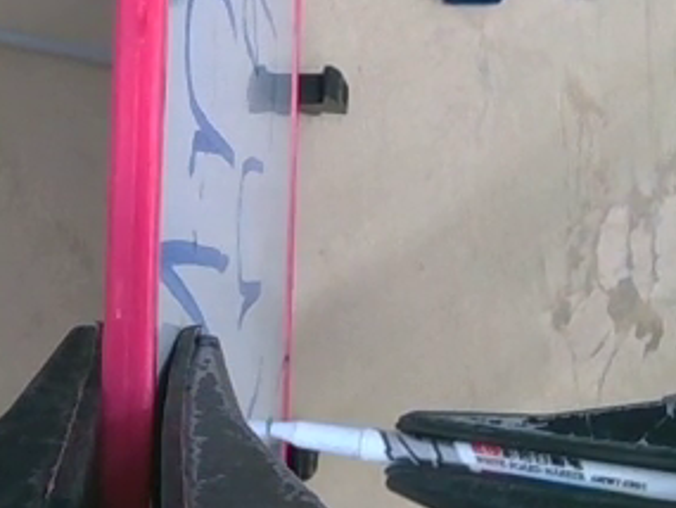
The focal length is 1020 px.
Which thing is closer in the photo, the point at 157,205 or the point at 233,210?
the point at 157,205

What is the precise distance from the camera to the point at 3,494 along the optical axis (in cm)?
8.4

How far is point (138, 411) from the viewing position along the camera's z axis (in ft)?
0.37

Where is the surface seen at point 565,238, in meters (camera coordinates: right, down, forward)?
(0.112, -0.009, 0.534)

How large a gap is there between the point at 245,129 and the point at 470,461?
0.13 metres

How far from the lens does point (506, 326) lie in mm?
512

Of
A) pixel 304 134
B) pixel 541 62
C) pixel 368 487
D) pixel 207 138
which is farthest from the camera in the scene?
pixel 541 62

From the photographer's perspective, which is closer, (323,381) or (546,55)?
(323,381)

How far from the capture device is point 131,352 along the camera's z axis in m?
0.11

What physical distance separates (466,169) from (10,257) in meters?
0.22

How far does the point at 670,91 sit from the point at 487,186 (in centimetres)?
14.2

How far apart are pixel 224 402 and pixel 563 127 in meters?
0.44

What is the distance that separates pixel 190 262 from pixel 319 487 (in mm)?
325

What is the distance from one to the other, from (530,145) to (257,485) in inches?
17.50

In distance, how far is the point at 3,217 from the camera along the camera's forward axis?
36.3 cm

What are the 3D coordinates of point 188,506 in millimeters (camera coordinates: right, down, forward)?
(-12, 21, 84)

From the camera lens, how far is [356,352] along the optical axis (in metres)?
0.46

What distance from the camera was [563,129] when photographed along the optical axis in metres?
0.53

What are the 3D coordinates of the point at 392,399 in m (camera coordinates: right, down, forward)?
(0.023, 0.065, 0.473)

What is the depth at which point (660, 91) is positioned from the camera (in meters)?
0.57

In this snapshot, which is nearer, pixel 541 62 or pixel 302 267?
pixel 302 267

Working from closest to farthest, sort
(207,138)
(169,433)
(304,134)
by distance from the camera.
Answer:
(169,433) < (207,138) < (304,134)

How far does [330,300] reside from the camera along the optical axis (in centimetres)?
45.1
